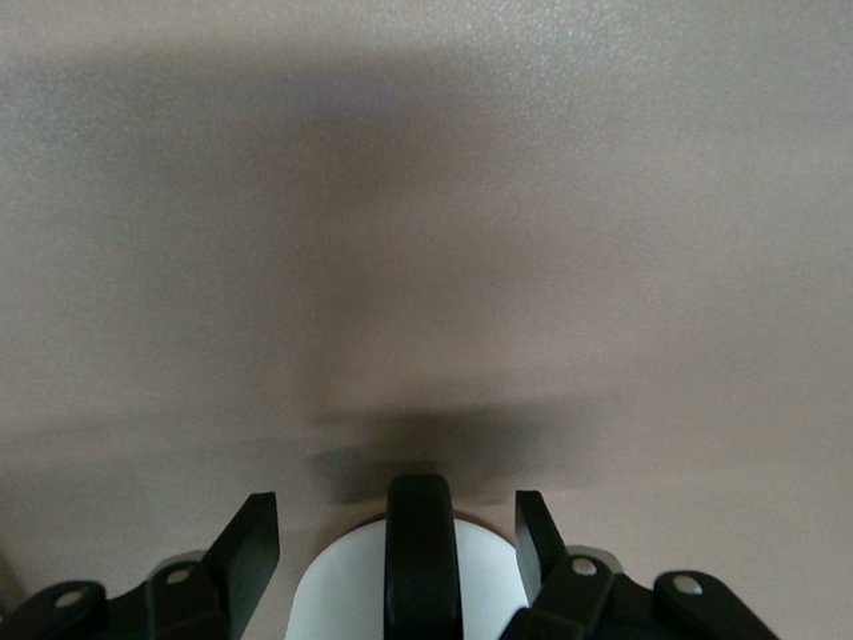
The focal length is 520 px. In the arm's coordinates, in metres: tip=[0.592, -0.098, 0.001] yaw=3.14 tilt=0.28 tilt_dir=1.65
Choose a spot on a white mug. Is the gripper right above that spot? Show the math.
White mug: at (335, 587)
Spot straight below the gripper: (396, 487)
Gap right in the image ≈ -0.019 m
Gap up in the image ≈ -0.015 m
Image right, in the arm's axes = (cos(yaw), sin(yaw)) = (cos(3.14), sin(3.14)) = (-1.000, 0.002)
Image up, in the arm's axes = (-sin(yaw), cos(yaw)) = (-0.002, -1.000)
Move = gap right · image right + gap up · image up = -0.019 · (-1.000, 0.002) + (-0.015) · (-0.002, -1.000) = (0.019, 0.015) m
Goal = tip + move = (0.592, -0.098) + (0.019, 0.015) = (0.611, -0.083) m
Length of the move = √(0.019² + 0.015²) = 0.024 m
Lined up (within 0.02 m)? 0.024 ≥ 0.02, so no
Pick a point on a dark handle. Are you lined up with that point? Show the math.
Dark handle: at (424, 560)
Spot straight below the gripper: (396, 487)
Gap right in the image ≈ 0.008 m
Gap up in the image ≈ 0.021 m, after correcting for the viewing angle (in raw pixels, the point is below the landing spot)
Image right, in the arm's axes = (cos(yaw), sin(yaw)) = (cos(3.14), sin(3.14)) = (-1.000, 0.002)
Image up, in the arm's axes = (-sin(yaw), cos(yaw)) = (-0.002, -1.000)
Move = gap right · image right + gap up · image up = 0.008 · (-1.000, 0.002) + 0.021 · (-0.002, -1.000) = (-0.008, -0.021) m
Goal = tip + move = (0.592, -0.098) + (-0.008, -0.021) = (0.584, -0.119) m
Length of the move = √((-0.008)² + (-0.021)²) = 0.022 m
Lined up (within 0.02 m)? 0.022 ≥ 0.02, so no
